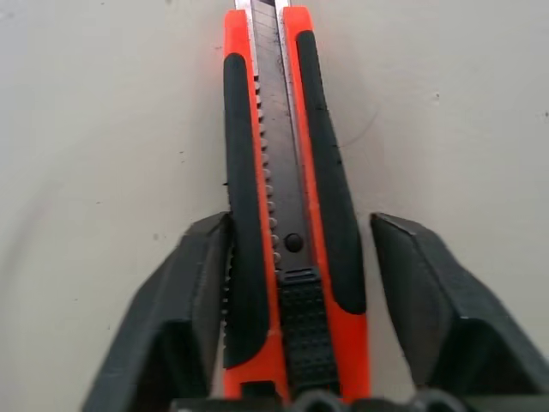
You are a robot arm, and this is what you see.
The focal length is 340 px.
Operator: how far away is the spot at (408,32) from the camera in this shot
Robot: Approximately 4.9 inches.
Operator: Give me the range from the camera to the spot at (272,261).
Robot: Approximately 3.5 inches.
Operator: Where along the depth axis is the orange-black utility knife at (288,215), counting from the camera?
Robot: Approximately 3.8 inches.
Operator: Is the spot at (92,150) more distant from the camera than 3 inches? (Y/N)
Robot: Y.
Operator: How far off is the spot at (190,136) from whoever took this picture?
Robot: Approximately 4.3 inches.
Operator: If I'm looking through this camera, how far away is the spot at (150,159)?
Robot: Approximately 4.3 inches.
